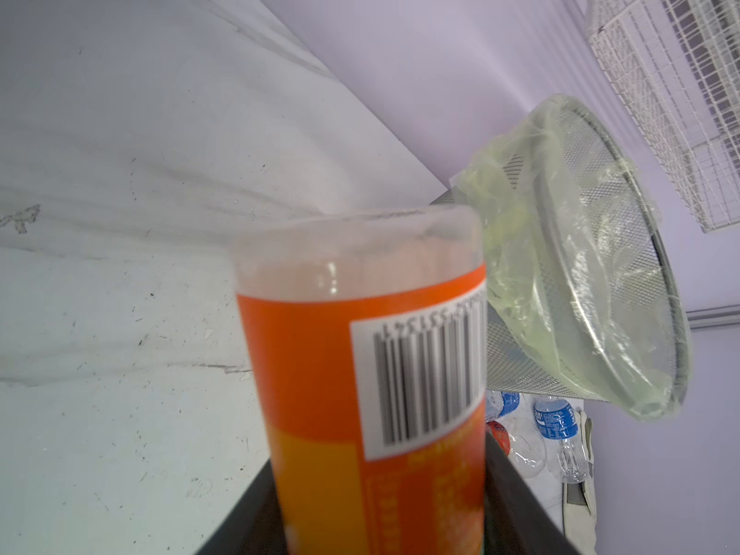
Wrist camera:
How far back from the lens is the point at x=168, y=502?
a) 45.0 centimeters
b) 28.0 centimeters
b
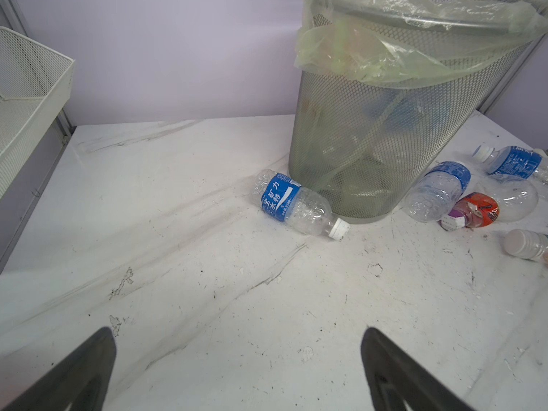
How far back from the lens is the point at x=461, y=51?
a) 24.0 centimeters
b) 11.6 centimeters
a
